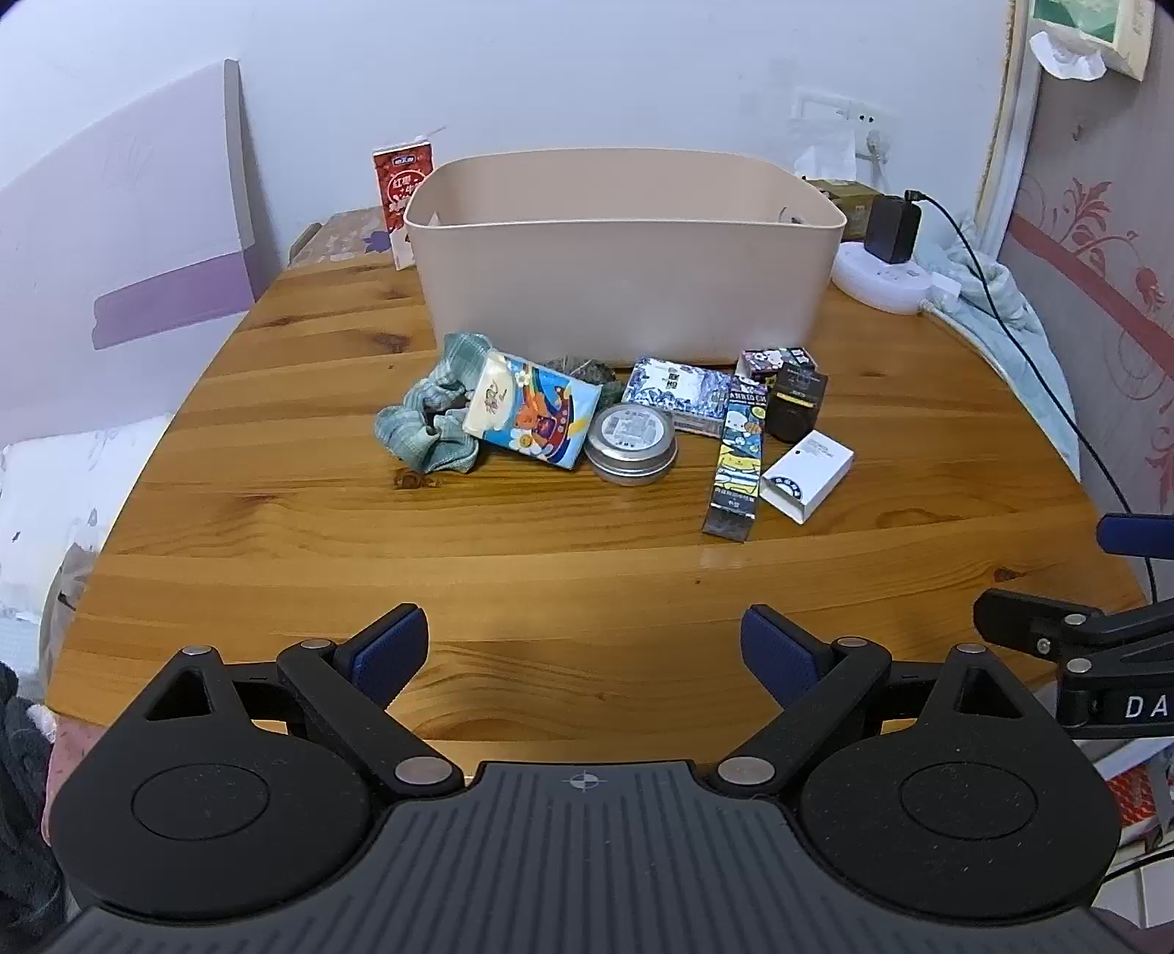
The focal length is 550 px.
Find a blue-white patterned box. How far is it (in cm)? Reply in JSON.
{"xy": [678, 392], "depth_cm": 32.5}
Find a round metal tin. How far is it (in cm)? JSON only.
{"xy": [630, 442], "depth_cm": 29.6}
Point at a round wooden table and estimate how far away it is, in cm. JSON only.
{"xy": [557, 557], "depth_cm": 26.9}
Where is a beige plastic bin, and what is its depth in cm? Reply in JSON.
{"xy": [624, 257], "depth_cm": 29.6}
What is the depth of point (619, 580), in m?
0.26
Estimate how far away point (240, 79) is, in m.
0.49
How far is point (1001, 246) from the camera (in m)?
0.68
